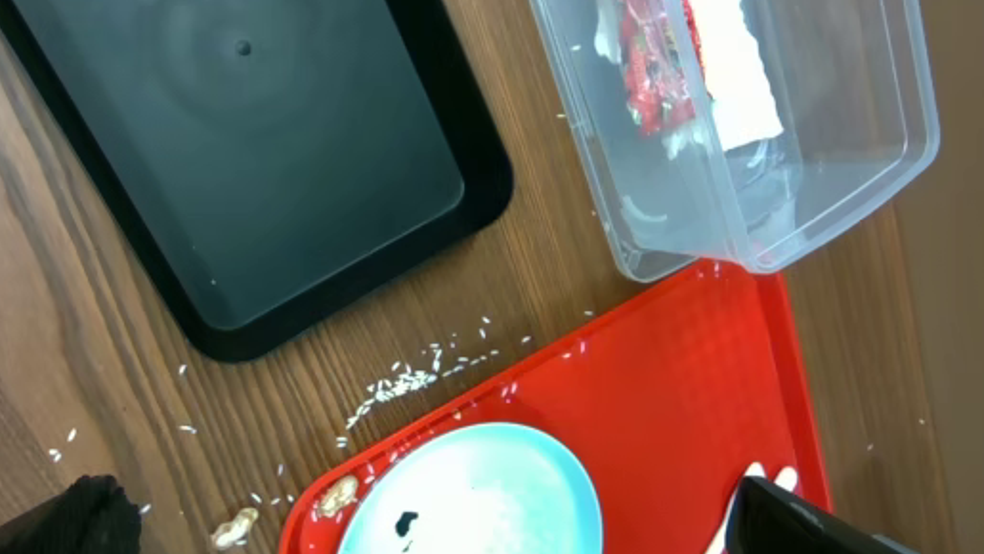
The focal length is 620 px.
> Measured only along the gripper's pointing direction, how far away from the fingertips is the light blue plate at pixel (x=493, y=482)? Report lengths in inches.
8.8 in.
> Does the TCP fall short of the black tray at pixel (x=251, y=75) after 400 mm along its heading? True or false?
False.
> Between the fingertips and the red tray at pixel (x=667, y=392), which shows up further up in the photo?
The red tray at pixel (x=667, y=392).
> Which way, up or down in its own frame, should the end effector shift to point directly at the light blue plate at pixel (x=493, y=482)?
Down.
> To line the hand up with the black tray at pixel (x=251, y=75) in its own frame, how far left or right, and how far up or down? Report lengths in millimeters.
92 mm to the left and 31 mm up.
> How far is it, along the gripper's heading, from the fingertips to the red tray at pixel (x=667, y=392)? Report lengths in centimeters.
30.0 cm.
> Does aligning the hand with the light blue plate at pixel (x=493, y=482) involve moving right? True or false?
True.
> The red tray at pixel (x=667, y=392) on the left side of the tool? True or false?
False.
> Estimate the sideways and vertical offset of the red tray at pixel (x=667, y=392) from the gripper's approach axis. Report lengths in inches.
6.7 in to the right and 7.6 in down.
